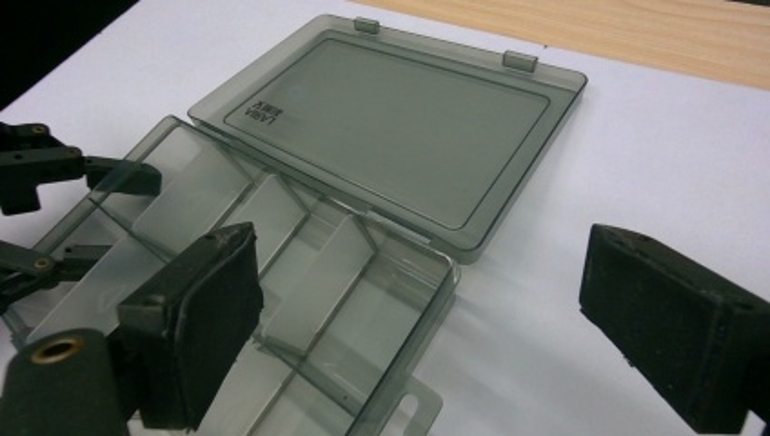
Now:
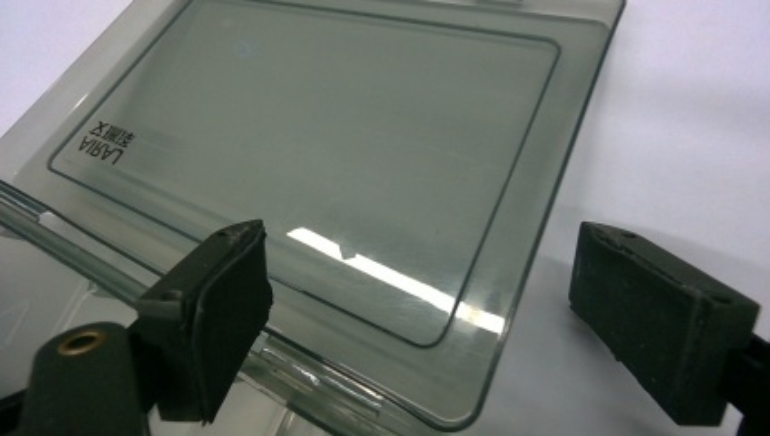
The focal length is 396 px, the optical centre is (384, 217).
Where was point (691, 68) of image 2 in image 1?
[619, 122]
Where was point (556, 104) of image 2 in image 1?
[542, 130]
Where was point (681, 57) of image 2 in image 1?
[615, 115]
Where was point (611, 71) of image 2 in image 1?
[576, 117]
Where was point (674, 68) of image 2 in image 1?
[610, 120]
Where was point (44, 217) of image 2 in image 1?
[233, 139]
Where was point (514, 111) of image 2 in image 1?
[518, 131]
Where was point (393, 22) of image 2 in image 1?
[453, 74]
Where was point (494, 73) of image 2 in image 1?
[509, 109]
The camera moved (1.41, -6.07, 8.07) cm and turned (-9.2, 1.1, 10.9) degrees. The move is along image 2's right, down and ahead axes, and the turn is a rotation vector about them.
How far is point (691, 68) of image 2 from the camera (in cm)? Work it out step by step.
Match in image 1: (619, 122)
Lens distortion: small
Without the rotation = (619, 122) rotated by (9.2, -1.1, -10.9) degrees = (594, 8)
Disparity in x = 594 - 691 = -97 px
Pixels from centre = 594 - 384 = 210 px
Depth = (focal length * move right - pixels from centre * move ahead) / disparity = (396 * 1.41 - 210 * 8.07) / (-97) = (558.36 - 1694.7) / (-97) = -1136.34 / (-97) = 11.7 cm
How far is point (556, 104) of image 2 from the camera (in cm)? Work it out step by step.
Match in image 1: (542, 130)
Lens distortion: small
Without the rotation = (542, 130) rotated by (9.2, -1.1, -10.9) degrees = (515, 32)
Disparity in y = 32 - 104 = -72 px
Pixels from centre = 32 - 217 = -185 px
Depth = (focal length * move down - pixels from centre * move ahead) / disparity = (396 * (-6.07) - (-185) * 8.07) / (-72) = (-2403.72 - (-1492.95)) / (-72) = -910.77 / (-72) = 12.6 cm
